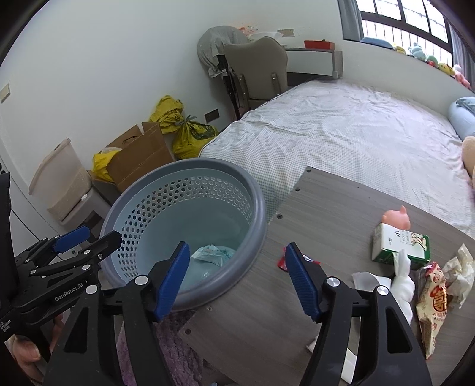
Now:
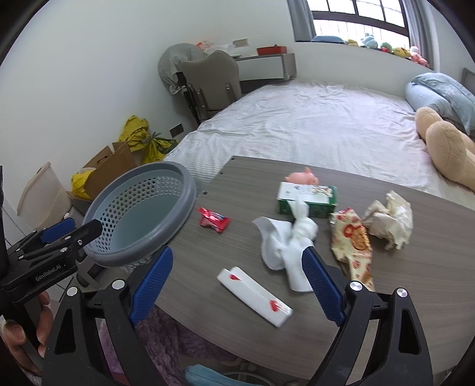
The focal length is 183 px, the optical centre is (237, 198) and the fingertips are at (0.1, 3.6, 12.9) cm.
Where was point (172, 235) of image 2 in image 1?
[240, 277]
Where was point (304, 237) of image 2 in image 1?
[405, 301]
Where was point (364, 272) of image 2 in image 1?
[437, 333]
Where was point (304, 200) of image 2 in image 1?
[407, 253]
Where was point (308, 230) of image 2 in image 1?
[410, 293]
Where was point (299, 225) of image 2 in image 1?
[402, 287]
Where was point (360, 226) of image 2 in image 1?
[443, 287]
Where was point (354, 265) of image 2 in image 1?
[433, 327]
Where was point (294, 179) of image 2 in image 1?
[393, 221]
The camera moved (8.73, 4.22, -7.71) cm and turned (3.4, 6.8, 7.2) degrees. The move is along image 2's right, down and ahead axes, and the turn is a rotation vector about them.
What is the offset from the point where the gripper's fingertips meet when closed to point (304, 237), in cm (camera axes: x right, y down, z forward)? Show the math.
In image 1: (405, 301)
Lens distortion: too large to triangulate
Estimated depth ≈ 18.5 cm
Right of the camera ≈ 7.2 cm
Down from the camera ≈ 4.1 cm
From the fingertips = (right, down, depth) - fingertips = (7.2, 4.1, 18.5) - (0.1, 3.6, 12.9) = (7.1, 0.5, 5.6) cm
Between the fingers? no
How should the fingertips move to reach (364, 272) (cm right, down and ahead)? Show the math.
In image 1: (437, 333)
Lens distortion: too large to triangulate
Estimated depth ≈ 14.3 cm
Right of the camera ≈ 13.0 cm
Down from the camera ≈ 7.5 cm
From the fingertips = (right, down, depth) - fingertips = (13.0, 7.5, 14.3) - (0.1, 3.6, 12.9) = (12.9, 3.9, 1.4) cm
Between the fingers? no
